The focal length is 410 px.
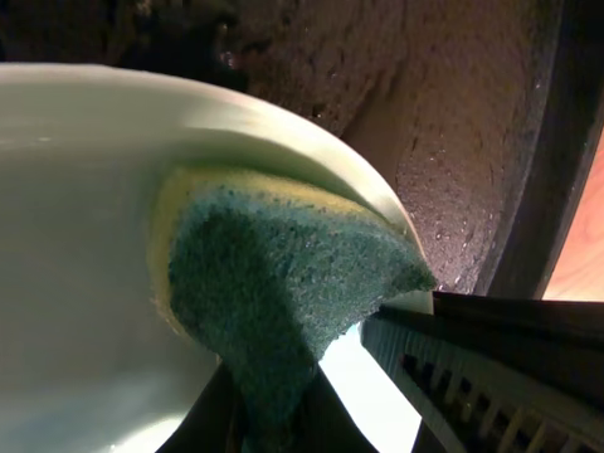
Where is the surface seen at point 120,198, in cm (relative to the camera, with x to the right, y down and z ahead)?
(-3.0, -0.5, 6.5)

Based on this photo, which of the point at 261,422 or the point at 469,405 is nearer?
the point at 261,422

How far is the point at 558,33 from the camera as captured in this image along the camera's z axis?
15.9 cm

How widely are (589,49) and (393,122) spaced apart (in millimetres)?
109

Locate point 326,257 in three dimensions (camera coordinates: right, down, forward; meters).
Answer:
(0.004, 0.005, 0.073)

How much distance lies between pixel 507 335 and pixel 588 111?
0.447 feet

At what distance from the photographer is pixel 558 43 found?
16.1 centimetres

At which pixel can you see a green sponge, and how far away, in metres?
(272, 272), 0.069 metres

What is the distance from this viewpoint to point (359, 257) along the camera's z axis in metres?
0.077

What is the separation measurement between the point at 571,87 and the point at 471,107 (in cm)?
6.6

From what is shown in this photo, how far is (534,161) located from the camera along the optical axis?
0.180 meters

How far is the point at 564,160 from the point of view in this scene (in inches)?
7.27

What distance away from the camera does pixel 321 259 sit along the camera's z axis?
0.238 ft

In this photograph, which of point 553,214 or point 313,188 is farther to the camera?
point 553,214

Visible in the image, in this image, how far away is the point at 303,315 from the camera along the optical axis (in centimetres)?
7.4

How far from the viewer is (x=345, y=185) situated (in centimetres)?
8.3

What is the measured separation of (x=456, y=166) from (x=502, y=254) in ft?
0.225

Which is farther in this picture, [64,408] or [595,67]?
[595,67]
